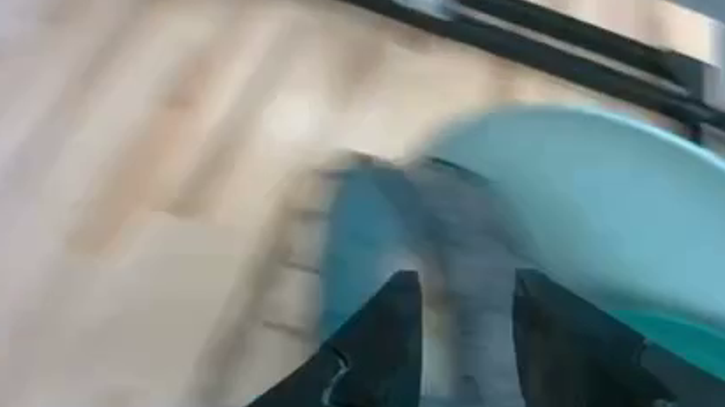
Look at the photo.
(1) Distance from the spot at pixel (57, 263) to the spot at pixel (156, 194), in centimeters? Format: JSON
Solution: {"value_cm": 8.2}
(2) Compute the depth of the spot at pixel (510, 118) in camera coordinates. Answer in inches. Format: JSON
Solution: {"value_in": 9.5}
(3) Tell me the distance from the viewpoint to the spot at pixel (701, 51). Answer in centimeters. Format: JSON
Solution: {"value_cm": 61.1}
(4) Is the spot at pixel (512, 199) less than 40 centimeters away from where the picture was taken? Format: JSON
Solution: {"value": true}
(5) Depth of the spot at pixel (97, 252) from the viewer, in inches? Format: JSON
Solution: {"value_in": 17.2}
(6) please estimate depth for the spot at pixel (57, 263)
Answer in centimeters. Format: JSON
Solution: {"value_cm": 43.1}
